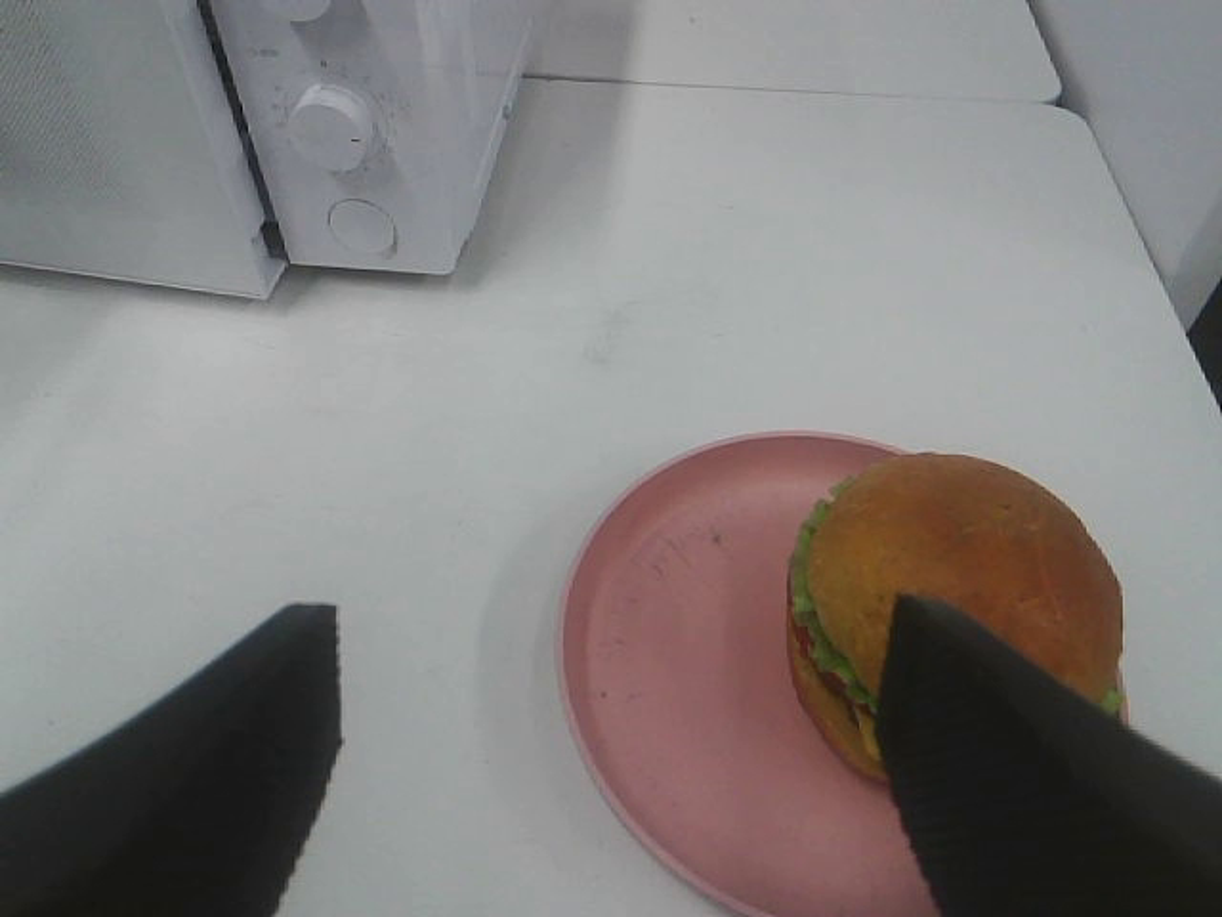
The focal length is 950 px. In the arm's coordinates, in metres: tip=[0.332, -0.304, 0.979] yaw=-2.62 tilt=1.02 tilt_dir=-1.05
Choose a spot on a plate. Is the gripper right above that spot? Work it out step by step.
Plate: pixel (669, 652)
Where the gripper would land: below the image
Error right in the image ≈ 0.031 m
Error up in the image ≈ 0.117 m
Image right, in the arm's axes = (cos(yaw), sin(yaw)) = (cos(-2.62), sin(-2.62)) = (-0.867, -0.498)
Image up, in the arm's axes = (-sin(yaw), cos(yaw)) = (0.498, -0.867)
Move = error right · image right + error up · image up = 0.031 · (-0.867, -0.498) + 0.117 · (0.498, -0.867) = (0.031, -0.117) m
Target = tip + move = (0.332, -0.304) + (0.031, -0.117) = (0.363, -0.421) m
Distance to move = √(0.031² + (-0.117)²) = 0.121 m
Lined up (within 0.02 m)? 0.121 ≥ 0.02, so no
